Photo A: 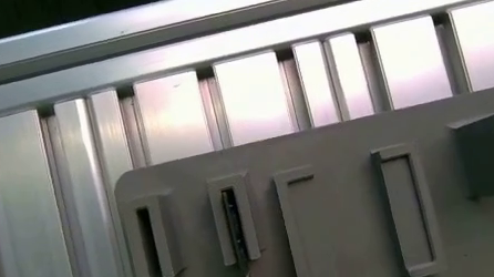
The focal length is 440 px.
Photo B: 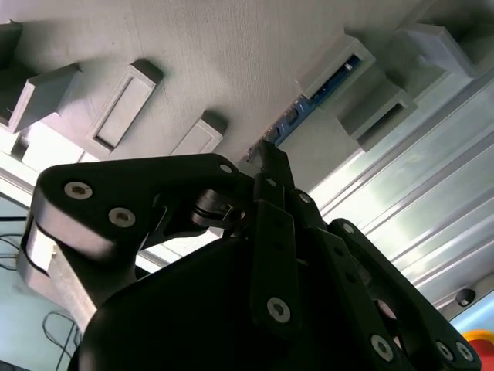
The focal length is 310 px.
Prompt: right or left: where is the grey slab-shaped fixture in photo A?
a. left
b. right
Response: b

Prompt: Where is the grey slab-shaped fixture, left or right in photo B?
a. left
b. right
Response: a

